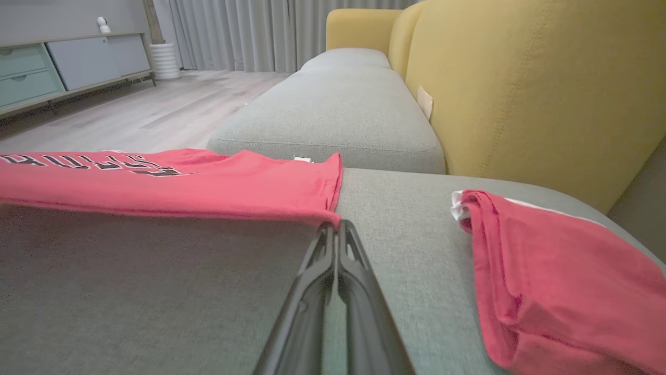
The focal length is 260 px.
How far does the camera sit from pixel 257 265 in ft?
0.666

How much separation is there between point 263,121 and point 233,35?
3573 millimetres

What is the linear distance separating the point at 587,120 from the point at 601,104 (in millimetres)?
28

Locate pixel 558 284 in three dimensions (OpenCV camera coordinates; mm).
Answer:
(139, 47, 152)

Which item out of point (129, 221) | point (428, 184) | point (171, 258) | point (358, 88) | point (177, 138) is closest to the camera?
point (171, 258)

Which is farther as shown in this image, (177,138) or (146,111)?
(146,111)

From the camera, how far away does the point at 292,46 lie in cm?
329.3

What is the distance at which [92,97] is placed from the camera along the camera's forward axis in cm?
224.1

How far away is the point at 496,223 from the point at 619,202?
1.742 ft

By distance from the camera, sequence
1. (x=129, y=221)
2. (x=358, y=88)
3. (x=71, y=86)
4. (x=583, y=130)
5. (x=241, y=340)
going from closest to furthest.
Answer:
(x=241, y=340)
(x=129, y=221)
(x=583, y=130)
(x=358, y=88)
(x=71, y=86)

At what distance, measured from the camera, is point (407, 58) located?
1.372 m

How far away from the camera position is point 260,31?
3216 mm

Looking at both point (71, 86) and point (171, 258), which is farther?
point (71, 86)

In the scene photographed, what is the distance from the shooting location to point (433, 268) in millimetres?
210

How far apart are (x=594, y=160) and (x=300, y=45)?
361.4cm

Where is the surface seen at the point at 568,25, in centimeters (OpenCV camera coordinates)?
(32.5, -25.2, 33.1)

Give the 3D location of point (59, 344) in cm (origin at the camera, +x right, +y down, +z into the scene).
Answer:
(-17.3, 8.6, 15.0)

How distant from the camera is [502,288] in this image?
16.1cm

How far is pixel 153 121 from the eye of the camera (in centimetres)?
169.7

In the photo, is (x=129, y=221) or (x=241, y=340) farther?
(x=129, y=221)

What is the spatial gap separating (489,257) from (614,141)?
0.452 m

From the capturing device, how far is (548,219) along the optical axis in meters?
0.194

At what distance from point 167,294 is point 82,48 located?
8.974 feet
